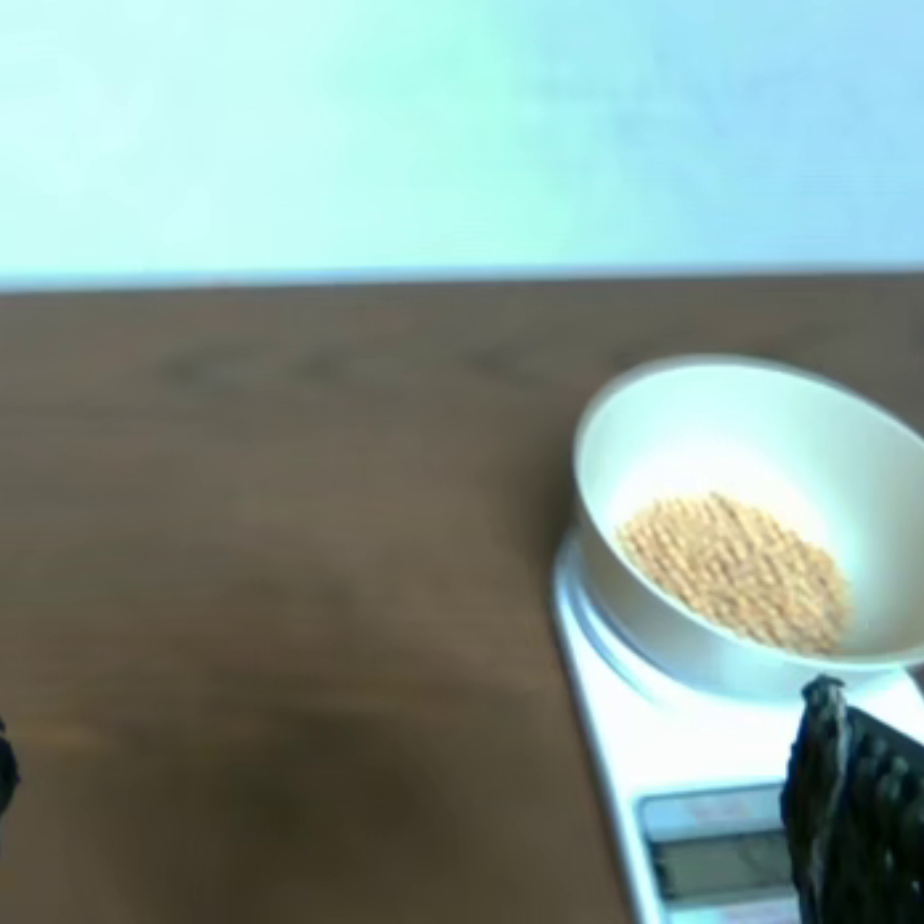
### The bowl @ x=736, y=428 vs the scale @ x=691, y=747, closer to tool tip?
My pick is the scale.

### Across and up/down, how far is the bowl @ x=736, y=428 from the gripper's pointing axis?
To center the bowl @ x=736, y=428 on the tool axis, the gripper moves 0.161 m to the right and 0.102 m down.

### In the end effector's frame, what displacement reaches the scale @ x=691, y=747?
You'd move 0.119 m to the right, 0.193 m down and 0.191 m forward.

